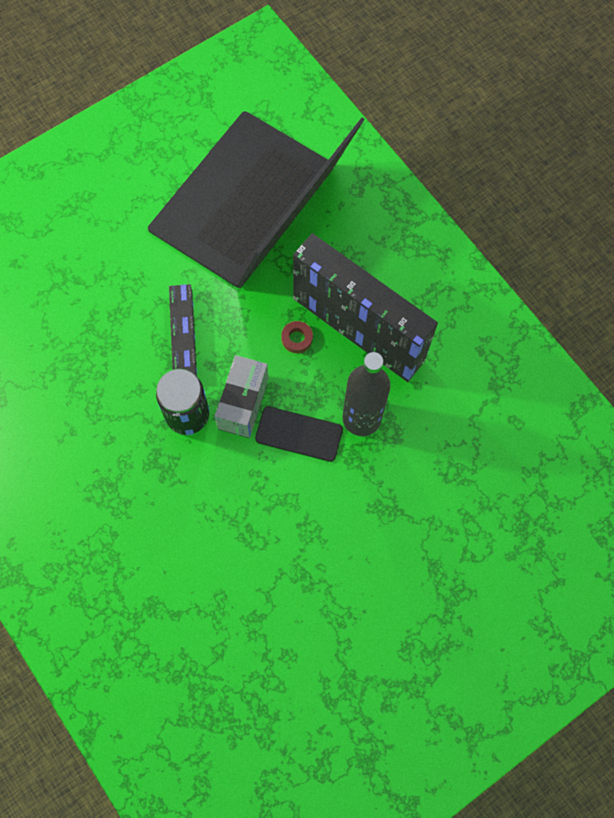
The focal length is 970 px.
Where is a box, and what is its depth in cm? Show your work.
Position in the image: (182, 327)
Edge pixels: (170, 331), (194, 330)
Span in the image = √((194 − 170)² + (331 − 330)²) = 24 px
True span ≈ 4.6 cm
Depth = focal length × true span / span in the image = 970 × 4.6 / 24 = 185.9 cm
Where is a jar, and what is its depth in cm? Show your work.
Position in the image: (182, 401)
Edge pixels: (160, 410), (204, 393)
Span in the image = √((204 − 160)² + (410 − 393)²) = 47 px
True span ≈ 8.4 cm
Depth = focal length × true span / span in the image = 970 × 8.4 / 47 = 173.4 cm
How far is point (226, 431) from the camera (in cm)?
185.1
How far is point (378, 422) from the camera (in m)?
1.809
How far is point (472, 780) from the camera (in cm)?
166.1
